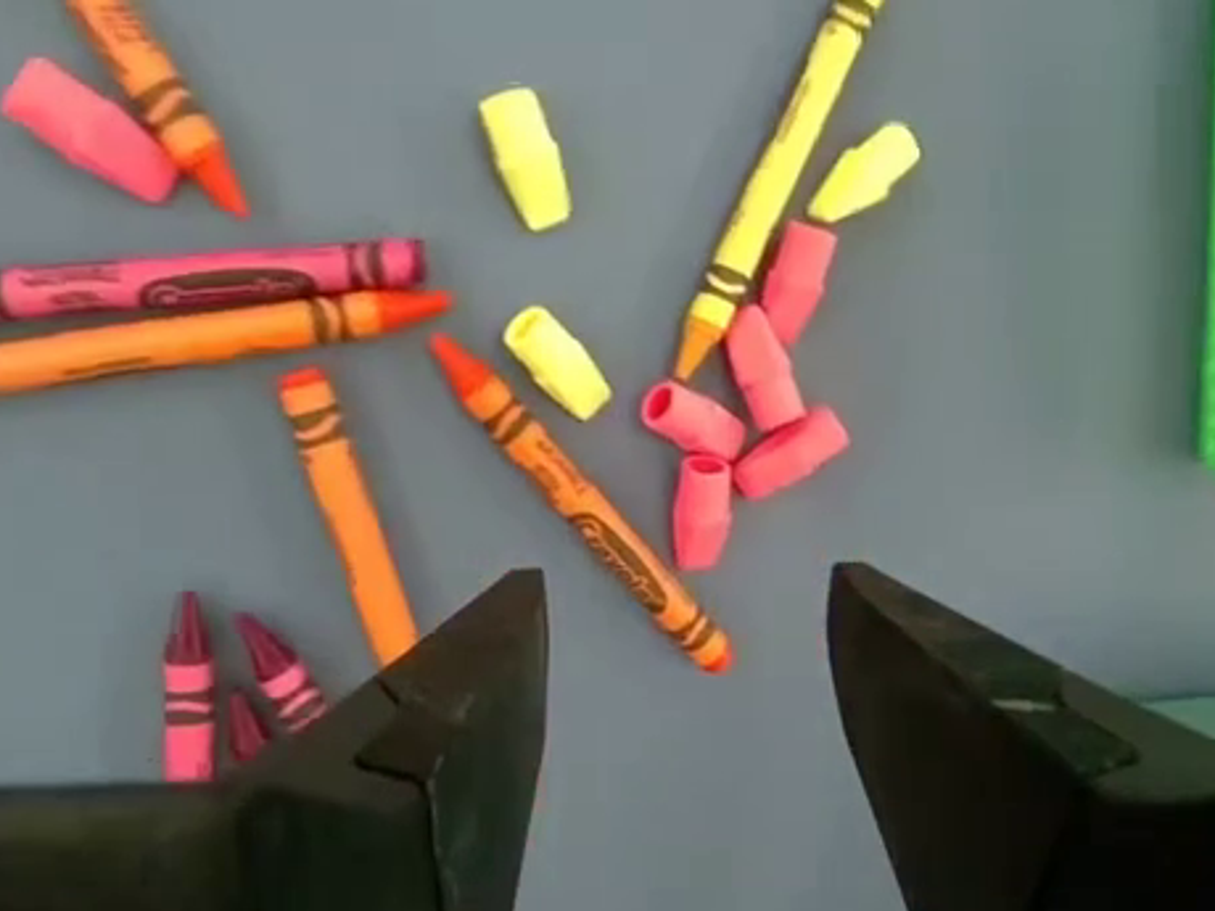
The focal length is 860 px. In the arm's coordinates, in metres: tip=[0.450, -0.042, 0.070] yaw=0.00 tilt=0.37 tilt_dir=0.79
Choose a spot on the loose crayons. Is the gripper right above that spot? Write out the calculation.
Loose crayons: pixel (291, 336)
Going straight down, the gripper lands at: (565, 533)
Offset right in the picture: about -0.051 m
Offset up in the picture: about 0.038 m
Picture right, in the arm's axes = (cos(yaw), sin(yaw)) = (cos(0.00), sin(0.00)) = (1.000, 0.000)
Picture up, in the arm's axes = (-sin(yaw), cos(yaw)) = (0.000, 1.000)
Move = offset right * picture right + offset up * picture up = -0.051 * (1.000, 0.000) + 0.038 * (0.000, 1.000) = (-0.051, 0.038) m
Target = tip + move = (0.450, -0.042) + (-0.051, 0.038) = (0.399, -0.004) m
Length of the move = sqrt((-0.051)^2 + 0.038^2) = 0.064 m
Lined up (within 0.02 m)? 0.064 >= 0.02, so no
